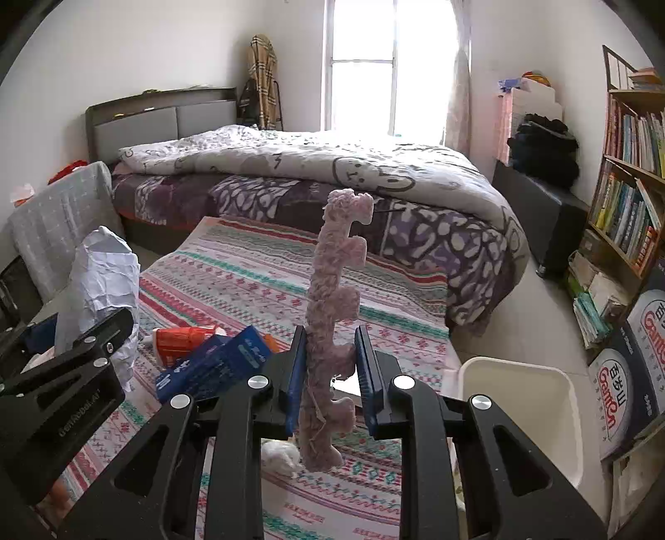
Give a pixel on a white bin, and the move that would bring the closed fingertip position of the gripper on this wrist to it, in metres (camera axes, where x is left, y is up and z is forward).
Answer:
(520,403), offset (-0.306, -0.180, 0.165)

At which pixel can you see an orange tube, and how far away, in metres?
[183, 339], 0.267 metres

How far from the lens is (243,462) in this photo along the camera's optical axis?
0.148 ft

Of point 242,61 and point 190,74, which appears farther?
point 242,61

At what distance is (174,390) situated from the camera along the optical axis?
214 millimetres

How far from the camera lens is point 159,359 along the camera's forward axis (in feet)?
0.840

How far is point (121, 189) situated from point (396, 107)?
93.66 inches

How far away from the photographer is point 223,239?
0.573 meters

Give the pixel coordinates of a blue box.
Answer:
(216, 366)

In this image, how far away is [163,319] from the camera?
1.159 feet

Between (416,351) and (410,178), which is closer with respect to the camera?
(416,351)

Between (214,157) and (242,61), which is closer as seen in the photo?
(214,157)

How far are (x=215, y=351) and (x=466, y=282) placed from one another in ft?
1.461

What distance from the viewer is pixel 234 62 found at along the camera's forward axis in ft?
5.895

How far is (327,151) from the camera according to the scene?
0.674 metres

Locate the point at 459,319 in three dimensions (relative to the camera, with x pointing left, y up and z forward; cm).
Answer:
(-24.9, -9.5, 45.7)

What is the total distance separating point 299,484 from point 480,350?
646 mm

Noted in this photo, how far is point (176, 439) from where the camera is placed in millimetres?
47

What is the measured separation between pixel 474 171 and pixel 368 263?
0.699m

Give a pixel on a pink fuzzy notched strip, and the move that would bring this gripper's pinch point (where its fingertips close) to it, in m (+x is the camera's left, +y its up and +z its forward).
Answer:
(330, 323), offset (0.002, 0.012, -0.010)

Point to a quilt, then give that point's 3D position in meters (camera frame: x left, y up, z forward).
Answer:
(312, 166), at (0.054, 0.276, 0.635)

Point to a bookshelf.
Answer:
(628, 166)

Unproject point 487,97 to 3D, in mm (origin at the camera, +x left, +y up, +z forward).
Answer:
(-1392, 1562, 1586)
